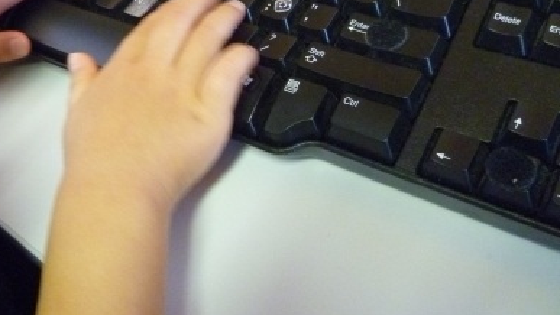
the keyboard key @ (363, 77) length ... 4.4 centimetres.
the arrow key @ (455, 161) aperture needed ... 1.8 centimetres.
range to the keyboard key @ (363, 77) ... 37.9 centimetres.
distance from camera to the arrow key @ (455, 161) ... 35.4 centimetres.
